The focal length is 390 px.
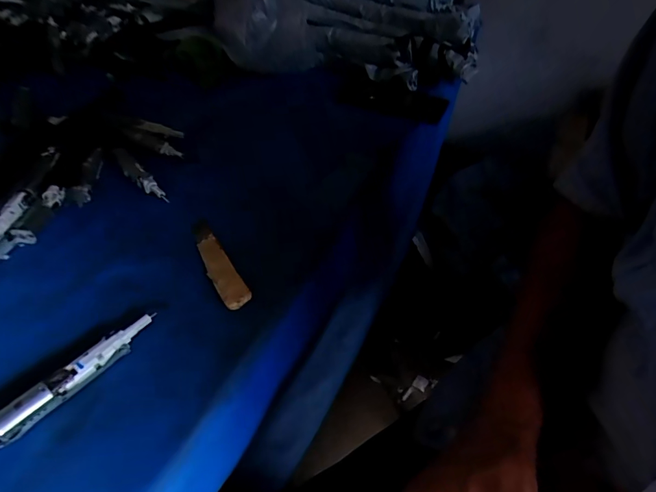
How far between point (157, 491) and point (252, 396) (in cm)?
8.9

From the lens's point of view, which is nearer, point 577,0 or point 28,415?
point 28,415

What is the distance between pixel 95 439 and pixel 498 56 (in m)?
0.900

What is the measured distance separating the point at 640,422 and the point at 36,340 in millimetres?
437

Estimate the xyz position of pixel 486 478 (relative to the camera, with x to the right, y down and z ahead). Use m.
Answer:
(0.100, 0.145, 0.238)

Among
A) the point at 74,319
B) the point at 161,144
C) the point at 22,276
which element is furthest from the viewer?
the point at 161,144

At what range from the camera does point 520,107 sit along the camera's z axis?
35.20 inches

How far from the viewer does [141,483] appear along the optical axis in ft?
0.843

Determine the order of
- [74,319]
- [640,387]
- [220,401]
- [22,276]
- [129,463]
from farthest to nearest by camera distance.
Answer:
[22,276] → [74,319] → [220,401] → [129,463] → [640,387]

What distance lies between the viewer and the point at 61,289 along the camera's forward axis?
1.201 ft

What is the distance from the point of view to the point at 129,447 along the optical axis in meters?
0.271

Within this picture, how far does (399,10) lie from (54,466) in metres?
0.655

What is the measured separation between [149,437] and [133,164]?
0.301 m

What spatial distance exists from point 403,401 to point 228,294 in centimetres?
69.1

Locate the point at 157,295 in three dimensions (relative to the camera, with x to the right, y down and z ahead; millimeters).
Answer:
(-142, 42, 355)

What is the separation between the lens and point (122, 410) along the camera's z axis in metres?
0.288

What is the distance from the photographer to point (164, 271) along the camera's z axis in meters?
0.370

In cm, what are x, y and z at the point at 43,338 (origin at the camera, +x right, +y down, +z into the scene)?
(-21.8, 7.2, 33.3)

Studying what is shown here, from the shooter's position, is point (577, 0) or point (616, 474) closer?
point (616, 474)

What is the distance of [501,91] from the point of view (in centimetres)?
85.7

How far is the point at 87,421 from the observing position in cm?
28.3

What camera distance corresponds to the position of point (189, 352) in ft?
1.039

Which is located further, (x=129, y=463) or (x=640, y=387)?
(x=129, y=463)
